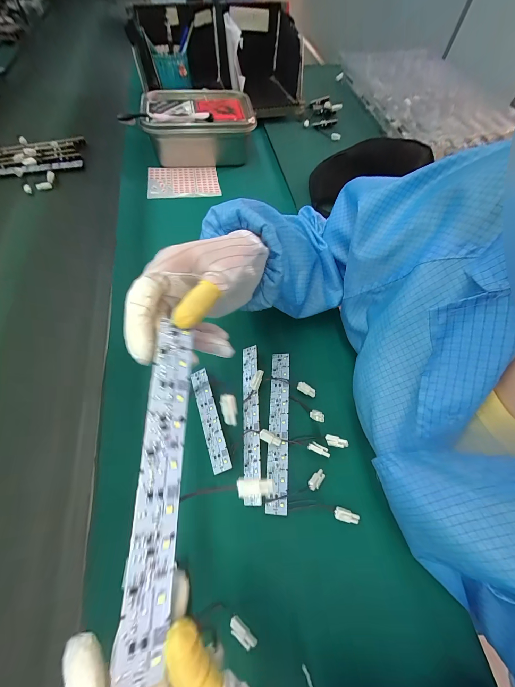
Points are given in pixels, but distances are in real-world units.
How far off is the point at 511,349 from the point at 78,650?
0.28 m

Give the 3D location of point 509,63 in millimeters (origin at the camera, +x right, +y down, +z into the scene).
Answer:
(1138, -1265, 1167)

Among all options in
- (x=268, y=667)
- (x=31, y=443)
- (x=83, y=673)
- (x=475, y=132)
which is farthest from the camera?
(x=475, y=132)

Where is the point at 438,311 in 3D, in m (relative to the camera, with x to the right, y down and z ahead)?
(0.124, -0.022, 0.178)

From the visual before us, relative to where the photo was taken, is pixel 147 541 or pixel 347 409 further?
pixel 347 409

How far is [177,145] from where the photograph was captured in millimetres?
538

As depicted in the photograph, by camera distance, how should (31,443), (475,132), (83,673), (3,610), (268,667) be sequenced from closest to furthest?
(83,673) → (268,667) → (3,610) → (31,443) → (475,132)

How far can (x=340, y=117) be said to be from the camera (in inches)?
28.30

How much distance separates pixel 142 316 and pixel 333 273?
0.881 feet

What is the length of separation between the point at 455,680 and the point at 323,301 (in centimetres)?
37.5

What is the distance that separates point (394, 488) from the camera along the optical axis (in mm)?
220

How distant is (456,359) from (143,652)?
247 millimetres

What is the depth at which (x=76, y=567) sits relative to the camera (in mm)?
382

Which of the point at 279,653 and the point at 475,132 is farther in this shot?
the point at 475,132

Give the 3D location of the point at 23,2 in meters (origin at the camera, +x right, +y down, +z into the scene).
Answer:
(-0.871, -1.271, 0.963)

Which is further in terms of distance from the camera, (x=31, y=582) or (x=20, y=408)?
(x=20, y=408)

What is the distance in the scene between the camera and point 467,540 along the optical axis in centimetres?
17.6

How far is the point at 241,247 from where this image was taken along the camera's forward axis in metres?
0.21

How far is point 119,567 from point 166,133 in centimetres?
69.2

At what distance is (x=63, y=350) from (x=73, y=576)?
1.137 ft

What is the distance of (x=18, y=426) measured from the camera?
17.40 inches

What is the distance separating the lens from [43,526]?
40.8cm

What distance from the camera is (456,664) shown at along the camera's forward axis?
22.4 centimetres
